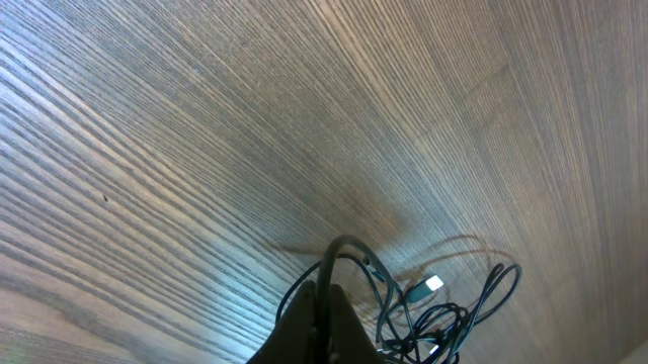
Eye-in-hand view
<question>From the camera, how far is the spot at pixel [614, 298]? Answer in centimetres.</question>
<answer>56.0</answer>
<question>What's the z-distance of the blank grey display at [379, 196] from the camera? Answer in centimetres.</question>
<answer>not found</answer>
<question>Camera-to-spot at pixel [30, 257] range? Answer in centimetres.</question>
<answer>19.1</answer>
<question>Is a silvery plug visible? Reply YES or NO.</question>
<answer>YES</answer>
